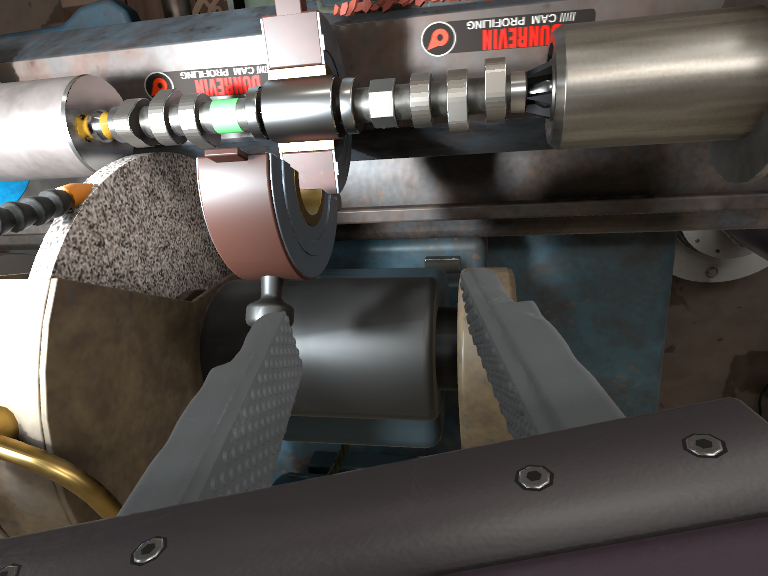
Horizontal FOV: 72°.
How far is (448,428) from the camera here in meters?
0.62

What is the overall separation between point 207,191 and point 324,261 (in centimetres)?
9.1

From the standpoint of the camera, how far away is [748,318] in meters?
1.23

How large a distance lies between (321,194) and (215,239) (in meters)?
0.08

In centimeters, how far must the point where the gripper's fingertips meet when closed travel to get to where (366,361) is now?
15.9

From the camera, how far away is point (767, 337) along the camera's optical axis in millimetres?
1241

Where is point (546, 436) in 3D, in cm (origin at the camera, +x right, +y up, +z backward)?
(2.2, -2.0, -7.2)

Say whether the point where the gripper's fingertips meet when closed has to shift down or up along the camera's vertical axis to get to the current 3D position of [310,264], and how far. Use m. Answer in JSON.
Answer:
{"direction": "up", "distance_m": 0.025}

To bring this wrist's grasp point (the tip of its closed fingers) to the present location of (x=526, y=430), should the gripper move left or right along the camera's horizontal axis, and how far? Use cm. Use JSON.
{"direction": "right", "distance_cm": 2.8}

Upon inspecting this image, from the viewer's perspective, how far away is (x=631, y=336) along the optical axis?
709mm

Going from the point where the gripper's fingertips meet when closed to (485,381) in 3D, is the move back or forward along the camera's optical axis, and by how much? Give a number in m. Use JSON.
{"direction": "forward", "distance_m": 0.136}

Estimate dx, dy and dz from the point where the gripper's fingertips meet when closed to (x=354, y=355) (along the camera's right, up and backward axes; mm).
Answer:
(-17, -32, -157)

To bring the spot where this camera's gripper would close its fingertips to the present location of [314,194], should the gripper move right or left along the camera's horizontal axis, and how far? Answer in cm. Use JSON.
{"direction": "left", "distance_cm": 4.1}

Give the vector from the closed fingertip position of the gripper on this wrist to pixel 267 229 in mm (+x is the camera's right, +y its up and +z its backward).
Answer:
(-55, 41, -70)

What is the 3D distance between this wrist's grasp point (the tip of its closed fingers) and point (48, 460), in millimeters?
177

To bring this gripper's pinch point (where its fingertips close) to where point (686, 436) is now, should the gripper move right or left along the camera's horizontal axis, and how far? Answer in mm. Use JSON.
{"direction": "right", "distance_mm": 40}

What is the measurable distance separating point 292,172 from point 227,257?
5.5 cm

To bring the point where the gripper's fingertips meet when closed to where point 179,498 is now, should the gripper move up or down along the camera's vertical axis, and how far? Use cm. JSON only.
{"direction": "down", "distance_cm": 2.6}

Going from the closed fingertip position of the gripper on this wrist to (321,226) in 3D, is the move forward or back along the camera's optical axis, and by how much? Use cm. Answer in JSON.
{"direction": "forward", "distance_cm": 13.3}

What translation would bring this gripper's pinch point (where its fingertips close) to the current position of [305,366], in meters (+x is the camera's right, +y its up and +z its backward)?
(-0.050, -0.040, -0.164)
